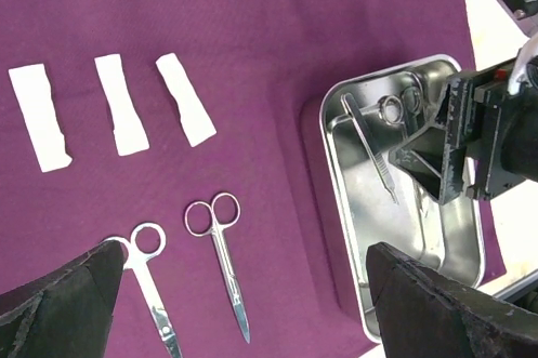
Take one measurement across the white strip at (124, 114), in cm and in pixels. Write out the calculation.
Real size ≈ 7.1 cm
Endpoints: (110, 55), (134, 153)
Size in the image = √((134 - 110)² + (153 - 55)²) = 101 px
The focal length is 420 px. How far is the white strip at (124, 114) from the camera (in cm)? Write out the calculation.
Depth = focal length · real size / size in the image = 420 · 7.1 / 101 = 29.5 cm
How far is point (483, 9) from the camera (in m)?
0.441
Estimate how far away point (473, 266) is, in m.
0.432
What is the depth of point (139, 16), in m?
0.305
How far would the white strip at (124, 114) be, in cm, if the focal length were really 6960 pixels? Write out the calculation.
Depth = focal length · real size / size in the image = 6960 · 7.1 / 101 = 489.3 cm
